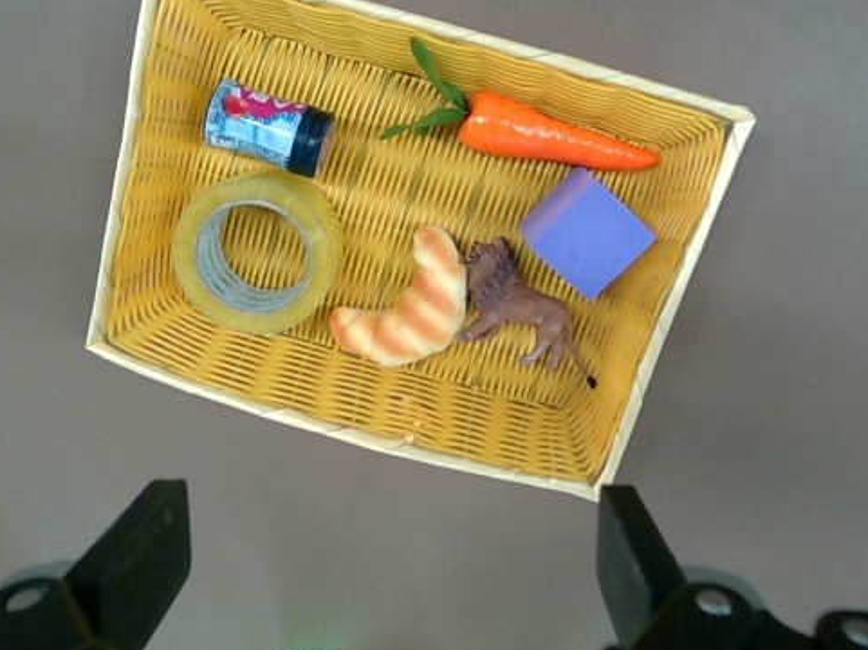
Q1. Would the tape located at (244, 307) go between two walls 21 cm apart? Return a boolean.
A1. true

Q2. Would the yellow basket located at (471, 410) go between two walls 90 cm apart? Return a boolean.
A2. true

Q3. Estimate how far from the lens the tape located at (244, 307) is. Measure in centimeters.
A3. 48.9 cm

Q4. The tape located at (244, 307) from the yellow basket located at (471, 410), distance (centimeters)?
A4. 18.5 cm

